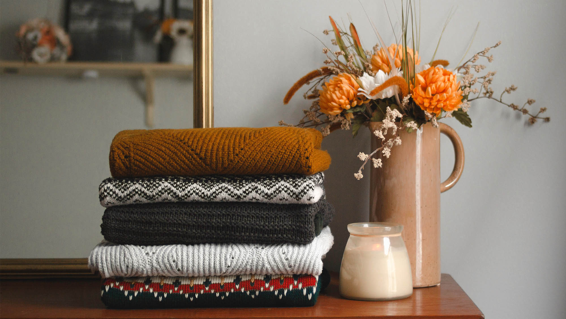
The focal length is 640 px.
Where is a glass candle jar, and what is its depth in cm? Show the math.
Position in the image: (375, 263)
Endpoints: (373, 222), (377, 299)
Apparent size = sqrt((377 - 373)^2 + (299 - 222)^2) = 77 px
Real size ≈ 10.5 cm
Distance = focal length * real size / apparent size = 640 * 10.5 / 77 = 87.3 cm
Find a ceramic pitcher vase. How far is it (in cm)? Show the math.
Position in the image: (415, 194)
Endpoints: (413, 131), (418, 286)
Apparent size = sqrt((418 - 413)^2 + (286 - 131)^2) = 155 px
Real size ≈ 23.1 cm
Distance = focal length * real size / apparent size = 640 * 23.1 / 155 = 95.4 cm
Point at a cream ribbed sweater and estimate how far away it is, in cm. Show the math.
Position in the image: (210, 259)
Endpoints: (88, 262), (324, 255)
Apparent size = sqrt((324 - 88)^2 + (262 - 255)^2) = 236 px
Real size ≈ 30.5 cm
Distance = focal length * real size / apparent size = 640 * 30.5 / 236 = 82.7 cm
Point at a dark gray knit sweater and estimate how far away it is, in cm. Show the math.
Position in the image: (214, 223)
Endpoints: (100, 225), (331, 218)
Apparent size = sqrt((331 - 100)^2 + (225 - 218)^2) = 231 px
Real size ≈ 29.9 cm
Distance = focal length * real size / apparent size = 640 * 29.9 / 231 = 82.8 cm
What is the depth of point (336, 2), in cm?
110.7
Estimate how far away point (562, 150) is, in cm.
109.3
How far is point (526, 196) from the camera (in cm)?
109.6
